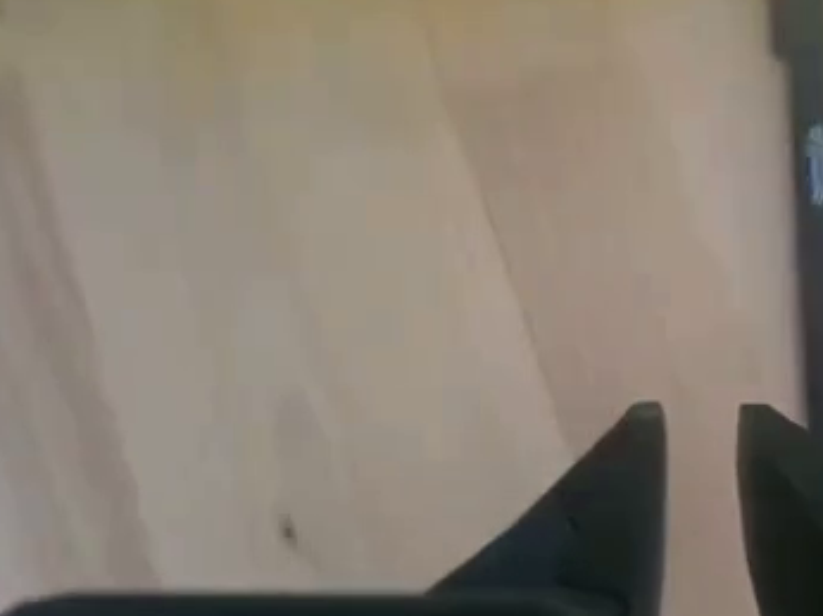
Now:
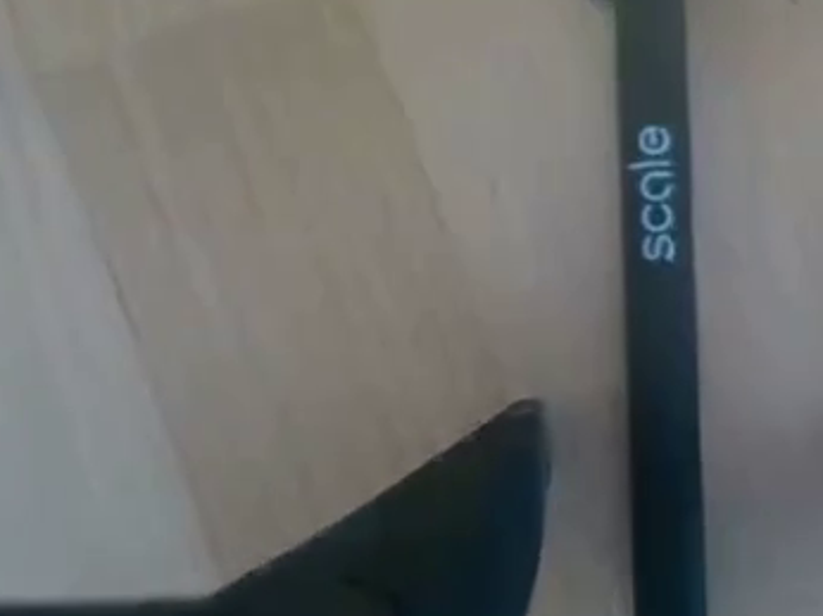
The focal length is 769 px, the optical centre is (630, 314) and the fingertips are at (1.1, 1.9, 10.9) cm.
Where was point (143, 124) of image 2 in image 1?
[519, 138]
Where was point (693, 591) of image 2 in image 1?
out of view
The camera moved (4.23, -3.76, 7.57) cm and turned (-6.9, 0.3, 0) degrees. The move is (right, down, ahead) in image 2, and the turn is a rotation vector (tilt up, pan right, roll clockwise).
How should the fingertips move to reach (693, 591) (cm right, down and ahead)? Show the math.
In image 1: out of view, so can't triangulate
Depth ≈ 9.9 cm
Right of the camera = (x - centre x) · depth / focal length = (693 - 630) · 9.9 / 769 = 0.8 cm
Down from the camera = (y - centre y) · depth / focal length = (591 - 314) · 9.9 / 769 = 3.6 cm
From the fingertips = (right, down, depth) - fingertips = (0.8, 3.6, 9.9) - (1.1, 1.9, 10.9) = (-0.3, 1.7, -1.0) cm
Between the fingers? maybe
